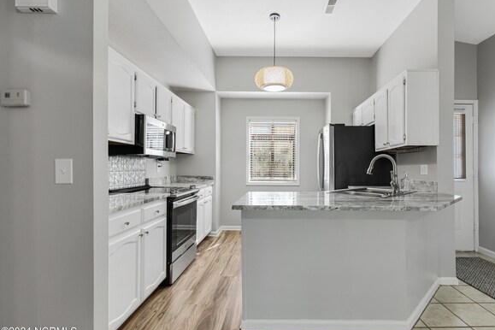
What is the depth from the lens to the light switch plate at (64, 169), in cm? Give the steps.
Edge pixels: (63, 158), (63, 184)
Real size across the line of sight ~ 12.1 cm
Size in the image = 184 - 158 = 26 px
Focal length ~ 300 px
Depth = focal length * real size / size in the image = 300 * 12.1 / 26 = 139.6 cm
